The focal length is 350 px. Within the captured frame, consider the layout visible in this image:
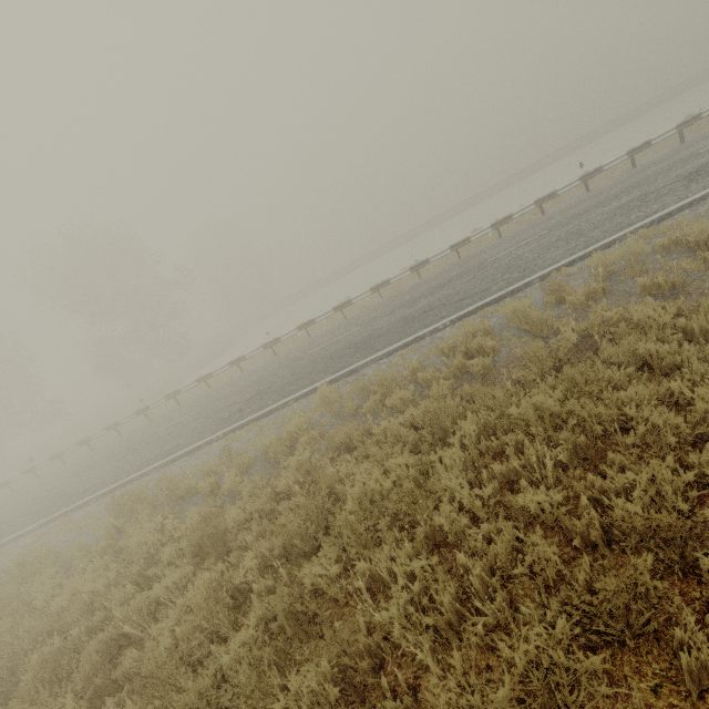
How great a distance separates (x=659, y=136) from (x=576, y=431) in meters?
17.5

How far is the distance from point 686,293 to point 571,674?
6094 mm

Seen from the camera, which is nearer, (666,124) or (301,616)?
(301,616)

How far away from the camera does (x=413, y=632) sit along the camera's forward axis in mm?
3236

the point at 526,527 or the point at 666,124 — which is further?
the point at 666,124

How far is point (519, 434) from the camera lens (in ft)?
15.6

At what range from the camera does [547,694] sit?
7.70 feet

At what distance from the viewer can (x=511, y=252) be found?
1222 centimetres

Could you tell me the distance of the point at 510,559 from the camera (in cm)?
332

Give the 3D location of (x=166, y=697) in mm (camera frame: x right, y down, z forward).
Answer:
(-1879, 3430, 3547)

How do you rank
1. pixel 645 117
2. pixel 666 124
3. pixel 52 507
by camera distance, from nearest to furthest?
pixel 52 507 < pixel 666 124 < pixel 645 117

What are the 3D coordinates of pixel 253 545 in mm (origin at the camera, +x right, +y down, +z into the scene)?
(-1486, 2801, 5195)

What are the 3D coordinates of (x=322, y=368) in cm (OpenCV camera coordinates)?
(-100, 44, 1125)

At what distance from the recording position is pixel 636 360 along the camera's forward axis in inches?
192

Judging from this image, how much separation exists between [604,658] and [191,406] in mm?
16683

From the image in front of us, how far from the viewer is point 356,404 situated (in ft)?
26.6

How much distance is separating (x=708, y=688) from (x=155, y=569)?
6.85 metres

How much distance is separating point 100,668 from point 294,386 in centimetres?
738

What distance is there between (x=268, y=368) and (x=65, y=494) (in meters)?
8.71

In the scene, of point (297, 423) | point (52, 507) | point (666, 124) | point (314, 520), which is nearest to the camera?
point (314, 520)

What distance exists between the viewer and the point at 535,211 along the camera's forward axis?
17.5 meters

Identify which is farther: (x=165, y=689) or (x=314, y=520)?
(x=314, y=520)
